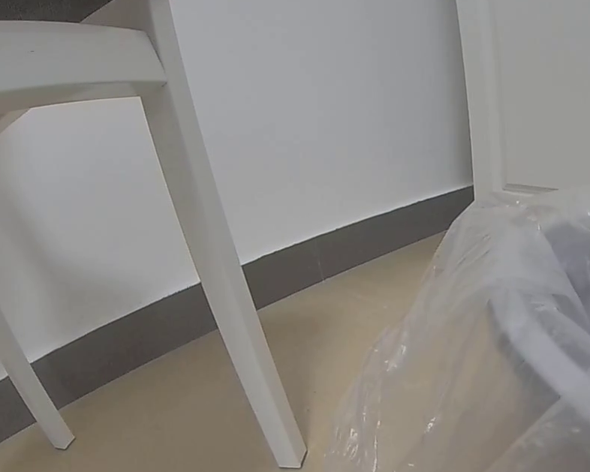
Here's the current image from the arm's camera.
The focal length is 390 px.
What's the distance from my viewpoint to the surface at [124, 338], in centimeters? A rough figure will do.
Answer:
63 cm
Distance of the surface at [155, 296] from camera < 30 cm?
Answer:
no
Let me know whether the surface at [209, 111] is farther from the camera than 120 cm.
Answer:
no
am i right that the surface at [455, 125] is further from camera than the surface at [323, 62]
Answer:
yes
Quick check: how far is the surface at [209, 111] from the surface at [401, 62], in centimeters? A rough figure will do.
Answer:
43 cm
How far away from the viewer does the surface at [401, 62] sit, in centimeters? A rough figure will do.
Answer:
82 cm
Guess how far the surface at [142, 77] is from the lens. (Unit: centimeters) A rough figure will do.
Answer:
23 cm
